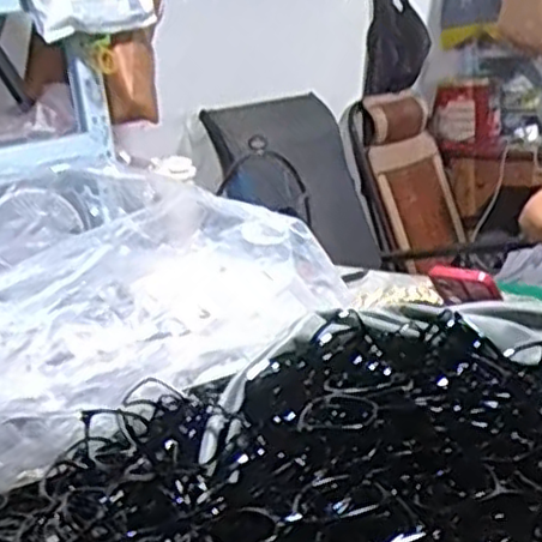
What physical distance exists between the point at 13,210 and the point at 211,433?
0.544 metres

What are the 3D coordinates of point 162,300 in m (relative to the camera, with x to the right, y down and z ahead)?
(-0.107, 0.031, 0.843)

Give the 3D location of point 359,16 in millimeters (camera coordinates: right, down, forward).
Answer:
(294, -820, 2773)

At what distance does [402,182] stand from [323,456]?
7.710 ft

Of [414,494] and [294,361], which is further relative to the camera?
[294,361]

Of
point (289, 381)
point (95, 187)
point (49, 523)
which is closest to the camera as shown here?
point (49, 523)

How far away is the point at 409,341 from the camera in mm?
826

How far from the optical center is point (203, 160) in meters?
2.304

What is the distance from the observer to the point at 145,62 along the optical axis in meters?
1.516

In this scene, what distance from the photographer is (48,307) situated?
0.805 meters

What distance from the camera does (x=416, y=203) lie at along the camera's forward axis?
290.5 cm

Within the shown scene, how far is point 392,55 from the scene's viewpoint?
2819 mm

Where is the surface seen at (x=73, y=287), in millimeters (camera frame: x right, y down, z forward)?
(-188, 18, 820)

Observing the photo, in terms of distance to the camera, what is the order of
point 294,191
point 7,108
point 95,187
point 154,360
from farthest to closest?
point 294,191, point 7,108, point 95,187, point 154,360

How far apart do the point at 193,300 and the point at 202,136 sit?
4.790 ft

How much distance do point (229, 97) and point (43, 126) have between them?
1.051 m

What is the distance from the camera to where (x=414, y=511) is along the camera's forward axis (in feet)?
1.917

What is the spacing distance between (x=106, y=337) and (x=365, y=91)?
215.3 cm

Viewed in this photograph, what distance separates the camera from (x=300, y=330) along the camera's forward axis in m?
0.780

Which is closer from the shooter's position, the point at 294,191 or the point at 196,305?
the point at 196,305

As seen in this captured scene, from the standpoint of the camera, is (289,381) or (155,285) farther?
(155,285)

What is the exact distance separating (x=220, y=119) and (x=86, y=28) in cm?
88.3

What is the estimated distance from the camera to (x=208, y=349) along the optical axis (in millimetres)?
838
